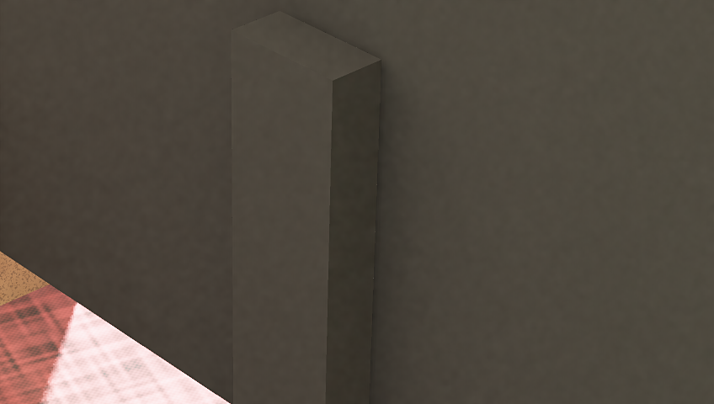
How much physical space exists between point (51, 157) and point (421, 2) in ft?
0.91

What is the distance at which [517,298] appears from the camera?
29.55 inches

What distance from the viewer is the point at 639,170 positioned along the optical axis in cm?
68.4

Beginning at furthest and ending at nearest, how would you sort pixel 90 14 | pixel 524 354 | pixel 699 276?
1. pixel 90 14
2. pixel 524 354
3. pixel 699 276

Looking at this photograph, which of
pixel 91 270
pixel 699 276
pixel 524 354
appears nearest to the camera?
pixel 699 276

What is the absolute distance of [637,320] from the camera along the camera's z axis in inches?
27.92

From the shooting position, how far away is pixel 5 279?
3.624 feet

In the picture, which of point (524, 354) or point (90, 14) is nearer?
point (524, 354)

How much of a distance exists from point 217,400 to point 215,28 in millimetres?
276

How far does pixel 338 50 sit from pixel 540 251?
0.350ft

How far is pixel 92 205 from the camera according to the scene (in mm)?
941

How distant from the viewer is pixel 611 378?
729 millimetres

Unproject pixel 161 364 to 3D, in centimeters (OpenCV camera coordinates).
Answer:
(-10.2, 8.4, 106.7)

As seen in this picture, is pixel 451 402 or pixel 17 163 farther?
pixel 17 163

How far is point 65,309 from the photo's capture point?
110.8 centimetres

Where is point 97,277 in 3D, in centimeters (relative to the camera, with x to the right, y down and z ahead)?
(-12.1, 3.5, 96.0)

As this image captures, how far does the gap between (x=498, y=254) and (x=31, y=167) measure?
30.1 centimetres

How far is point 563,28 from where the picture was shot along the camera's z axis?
0.69 m

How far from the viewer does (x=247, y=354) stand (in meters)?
0.84

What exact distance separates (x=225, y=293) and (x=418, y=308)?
0.404 ft

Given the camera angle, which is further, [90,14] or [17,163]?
[17,163]

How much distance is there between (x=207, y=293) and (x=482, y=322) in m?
0.17

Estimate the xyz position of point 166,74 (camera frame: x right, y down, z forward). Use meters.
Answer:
(-0.080, -0.053, 0.861)
